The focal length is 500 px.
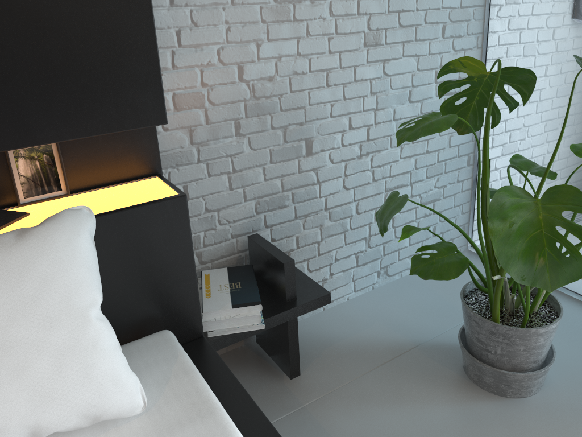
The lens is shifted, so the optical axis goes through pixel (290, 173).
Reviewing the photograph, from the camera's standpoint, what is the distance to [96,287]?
41.1 inches

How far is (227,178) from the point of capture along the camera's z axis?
1697 millimetres

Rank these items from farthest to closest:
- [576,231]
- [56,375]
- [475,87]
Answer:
[475,87]
[576,231]
[56,375]

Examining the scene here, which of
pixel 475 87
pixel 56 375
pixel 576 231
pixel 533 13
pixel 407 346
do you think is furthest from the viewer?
pixel 533 13

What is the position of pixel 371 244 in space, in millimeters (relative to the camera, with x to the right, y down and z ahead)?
(349, 307, 2162)

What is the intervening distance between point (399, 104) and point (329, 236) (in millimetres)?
607

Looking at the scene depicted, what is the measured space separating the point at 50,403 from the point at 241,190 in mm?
944

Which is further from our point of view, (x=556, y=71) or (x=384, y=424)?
(x=556, y=71)

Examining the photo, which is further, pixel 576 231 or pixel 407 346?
pixel 407 346

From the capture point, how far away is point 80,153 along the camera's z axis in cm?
135

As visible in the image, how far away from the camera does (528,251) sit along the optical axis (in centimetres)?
105

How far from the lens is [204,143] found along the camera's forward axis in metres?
1.62

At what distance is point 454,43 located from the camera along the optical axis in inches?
83.6

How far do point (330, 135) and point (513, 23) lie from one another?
93cm

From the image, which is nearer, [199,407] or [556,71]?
[199,407]

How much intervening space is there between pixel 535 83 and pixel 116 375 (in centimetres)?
141

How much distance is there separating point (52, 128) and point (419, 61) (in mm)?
1421

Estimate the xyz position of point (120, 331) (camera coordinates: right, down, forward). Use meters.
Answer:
(-0.44, 0.41, 1.30)

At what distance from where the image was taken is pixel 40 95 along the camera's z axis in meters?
1.16

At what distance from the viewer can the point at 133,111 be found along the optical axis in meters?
1.29

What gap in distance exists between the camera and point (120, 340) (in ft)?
4.28

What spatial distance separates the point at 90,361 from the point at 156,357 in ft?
0.87

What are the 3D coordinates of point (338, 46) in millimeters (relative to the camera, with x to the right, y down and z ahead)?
(171, -458, 1808)
